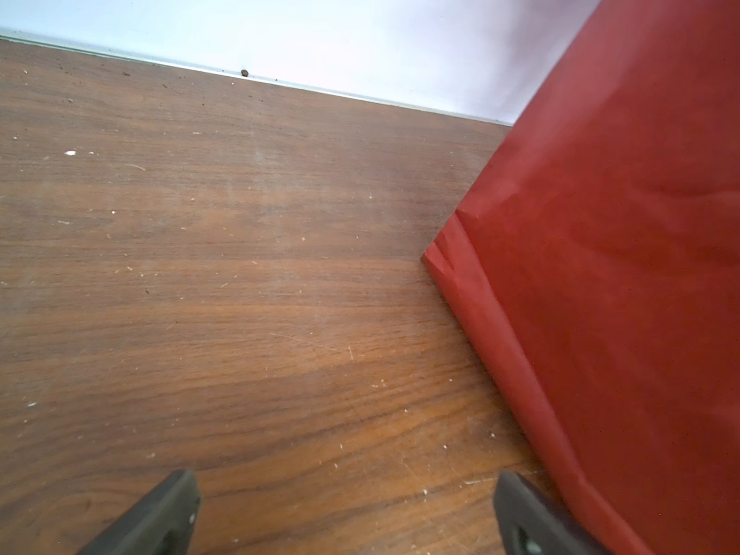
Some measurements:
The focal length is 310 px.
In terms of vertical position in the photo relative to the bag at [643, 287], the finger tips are further down.
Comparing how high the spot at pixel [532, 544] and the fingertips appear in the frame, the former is lower.
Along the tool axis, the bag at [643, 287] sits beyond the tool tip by 58 mm.
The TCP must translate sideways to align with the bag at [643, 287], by 130 mm right.
